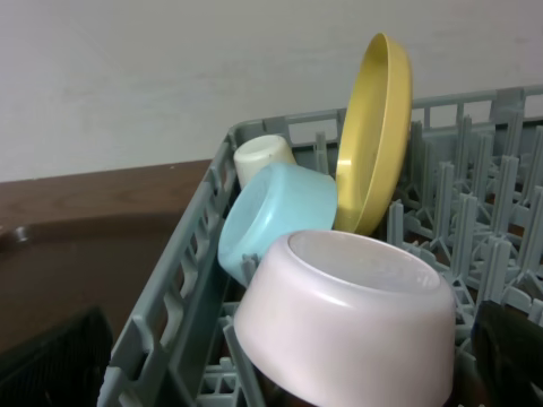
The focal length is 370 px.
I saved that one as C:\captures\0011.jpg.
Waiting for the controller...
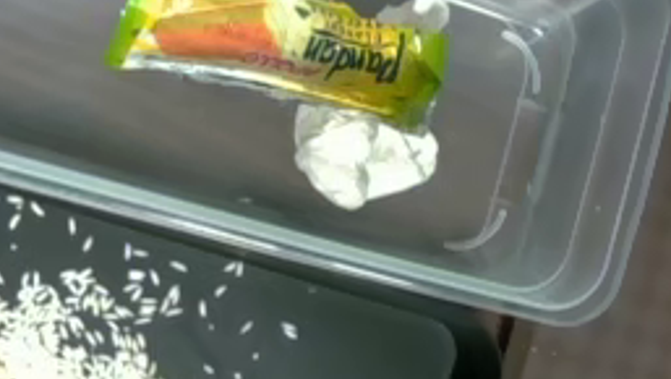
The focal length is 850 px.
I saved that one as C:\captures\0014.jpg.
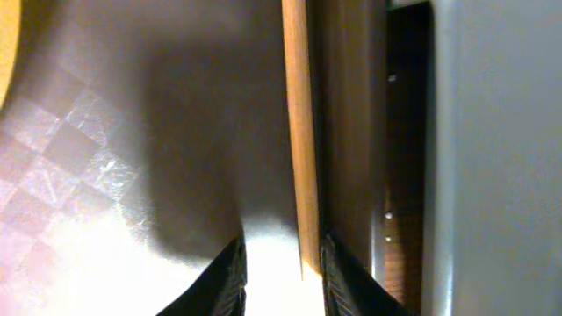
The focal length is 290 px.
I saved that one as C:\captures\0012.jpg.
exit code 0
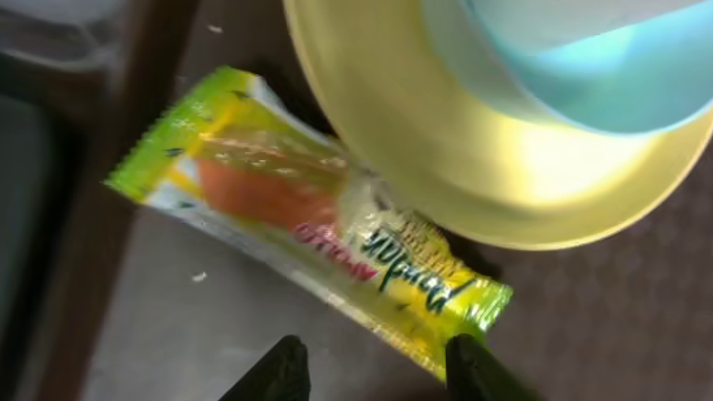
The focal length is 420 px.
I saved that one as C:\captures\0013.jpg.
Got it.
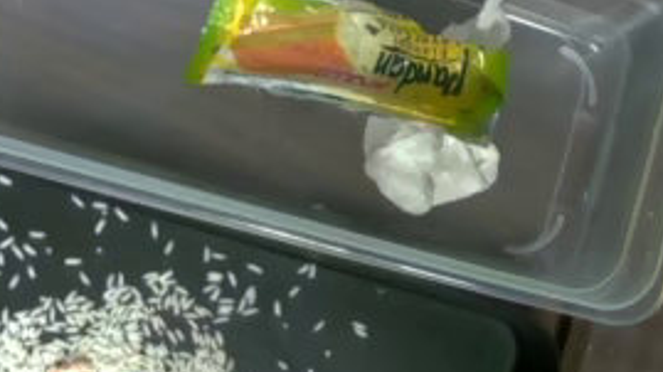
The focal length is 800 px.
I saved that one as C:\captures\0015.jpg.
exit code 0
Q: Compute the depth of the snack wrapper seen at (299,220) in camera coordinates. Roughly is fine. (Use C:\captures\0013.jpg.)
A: Roughly 14 cm.
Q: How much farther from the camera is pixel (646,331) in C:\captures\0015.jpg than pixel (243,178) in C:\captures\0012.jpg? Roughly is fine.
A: 28 cm.
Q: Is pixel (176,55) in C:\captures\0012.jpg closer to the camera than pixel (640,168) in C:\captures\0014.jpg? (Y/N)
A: Y.
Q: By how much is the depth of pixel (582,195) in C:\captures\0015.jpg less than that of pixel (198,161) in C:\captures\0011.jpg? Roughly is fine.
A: 29 cm.
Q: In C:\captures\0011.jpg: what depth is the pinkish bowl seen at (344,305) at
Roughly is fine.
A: Roughly 15 cm.
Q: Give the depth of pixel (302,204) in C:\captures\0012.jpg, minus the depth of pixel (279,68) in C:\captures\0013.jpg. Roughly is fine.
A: -5 cm.
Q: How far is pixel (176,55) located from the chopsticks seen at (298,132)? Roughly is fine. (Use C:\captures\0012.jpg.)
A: Roughly 4 cm.
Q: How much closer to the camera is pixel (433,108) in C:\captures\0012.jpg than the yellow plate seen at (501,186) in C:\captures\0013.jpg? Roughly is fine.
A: 8 cm.
